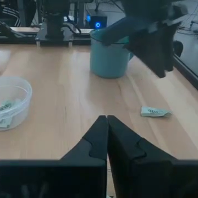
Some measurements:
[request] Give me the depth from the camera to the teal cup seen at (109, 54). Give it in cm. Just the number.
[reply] 41.5
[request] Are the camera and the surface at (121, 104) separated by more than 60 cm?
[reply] nope
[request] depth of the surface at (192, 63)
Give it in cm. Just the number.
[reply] 263.7
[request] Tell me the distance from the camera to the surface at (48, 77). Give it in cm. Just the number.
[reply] 43.7
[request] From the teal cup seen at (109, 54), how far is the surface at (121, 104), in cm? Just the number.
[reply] 12.2
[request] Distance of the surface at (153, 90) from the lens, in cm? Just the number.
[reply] 42.7
